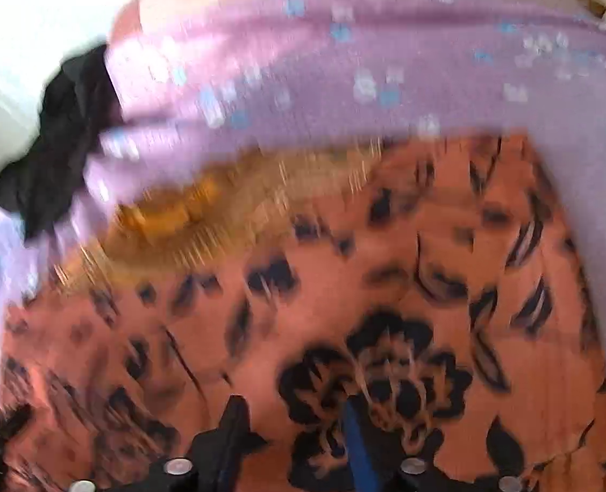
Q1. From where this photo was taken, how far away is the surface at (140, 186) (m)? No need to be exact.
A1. It's 0.31 metres away.

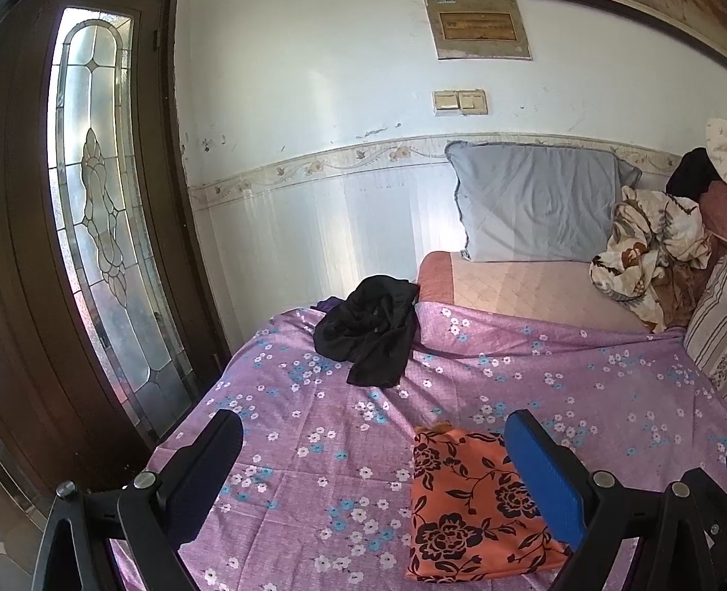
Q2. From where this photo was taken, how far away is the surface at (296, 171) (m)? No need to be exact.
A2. It's 1.04 metres away.

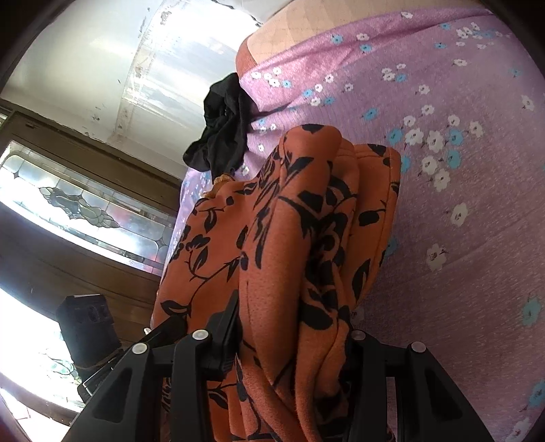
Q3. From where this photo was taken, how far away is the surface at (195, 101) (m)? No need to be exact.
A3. It's 0.73 metres away.

